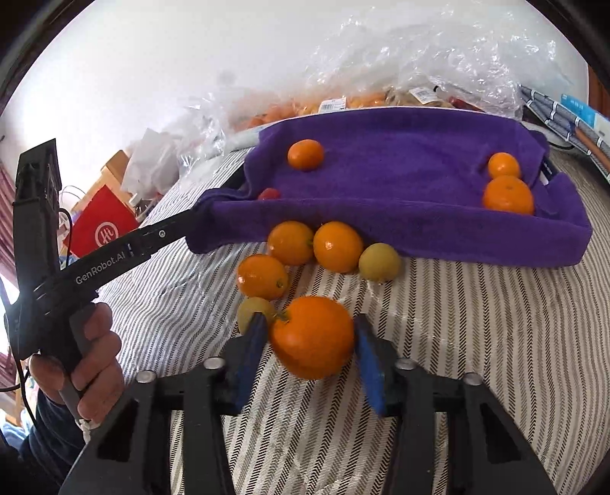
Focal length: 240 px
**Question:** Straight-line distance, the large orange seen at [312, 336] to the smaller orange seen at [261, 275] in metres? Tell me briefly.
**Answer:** roughly 0.061 m

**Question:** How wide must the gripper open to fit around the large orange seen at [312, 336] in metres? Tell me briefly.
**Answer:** Looks like 0.039 m.

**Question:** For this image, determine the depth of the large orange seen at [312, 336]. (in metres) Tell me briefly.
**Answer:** It's 0.096 m away.

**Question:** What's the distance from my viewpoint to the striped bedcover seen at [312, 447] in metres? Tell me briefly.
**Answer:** 0.091 m or so.

